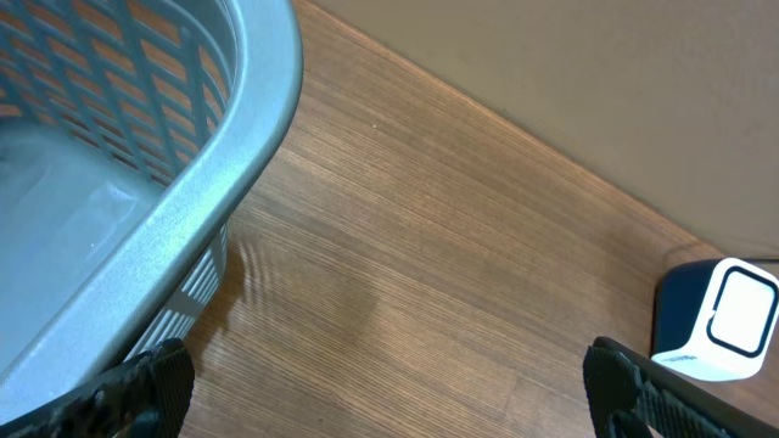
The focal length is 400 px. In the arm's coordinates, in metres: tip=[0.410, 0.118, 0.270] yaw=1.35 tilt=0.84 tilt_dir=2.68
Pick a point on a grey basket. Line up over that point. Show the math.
Grey basket: at (134, 184)
Spot straight below the gripper: (308, 363)
Error right in the image ≈ -0.166 m
Error up in the image ≈ 0.149 m
Image right, in the arm's axes = (cos(yaw), sin(yaw)) = (cos(1.35), sin(1.35)) = (0.219, 0.976)
Image up, in the arm's axes = (-sin(yaw), cos(yaw)) = (-0.976, 0.219)
Move = error right * image right + error up * image up = -0.166 * (0.219, 0.976) + 0.149 * (-0.976, 0.219) = (-0.182, -0.129) m
Target = tip + move = (0.410, 0.118) + (-0.182, -0.129) = (0.228, -0.011) m
Distance to move = sqrt((-0.182)^2 + (-0.129)^2) = 0.223 m
Lined up to begin with (within 0.02 m)? 0.223 >= 0.02, so no
